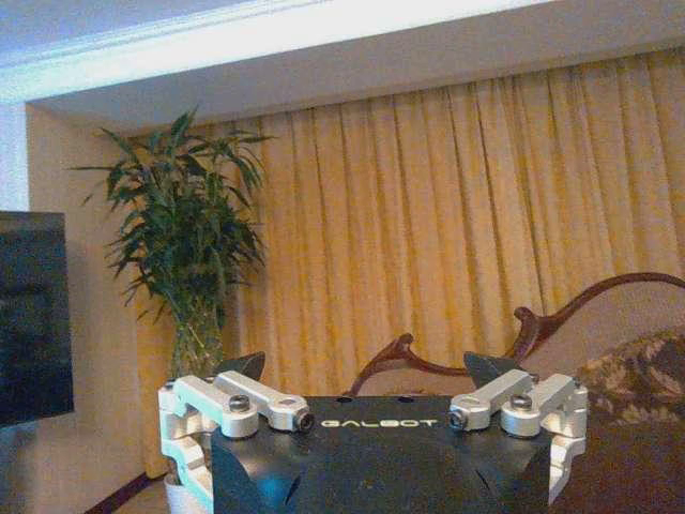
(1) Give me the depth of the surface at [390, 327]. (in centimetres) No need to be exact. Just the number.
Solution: 258
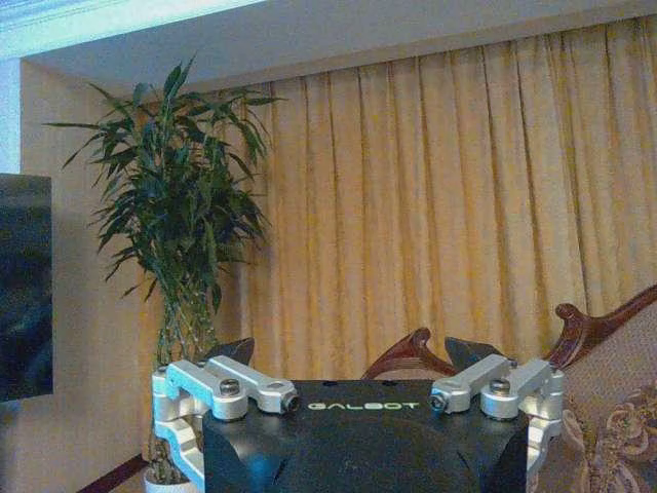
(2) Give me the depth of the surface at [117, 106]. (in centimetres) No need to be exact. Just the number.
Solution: 183
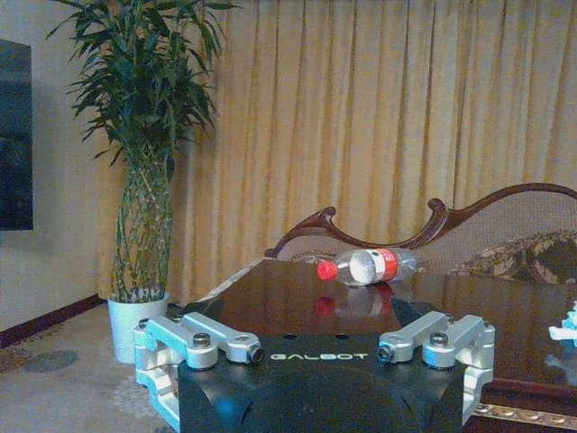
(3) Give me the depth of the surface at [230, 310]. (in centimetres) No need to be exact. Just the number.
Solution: 47
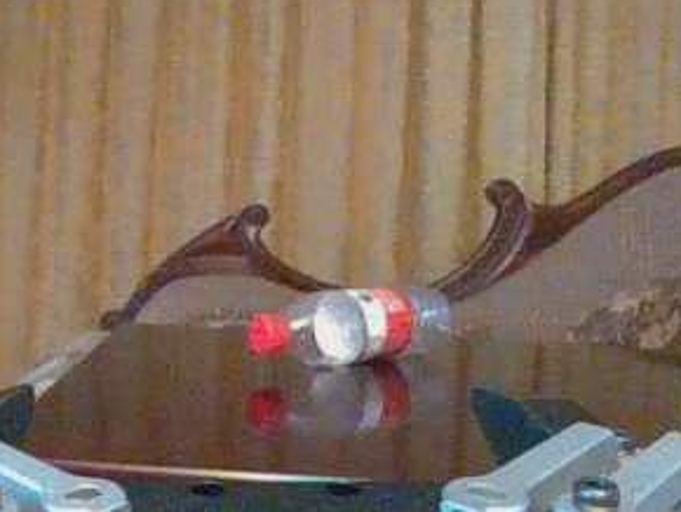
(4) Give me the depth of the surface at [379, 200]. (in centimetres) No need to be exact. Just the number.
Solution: 265
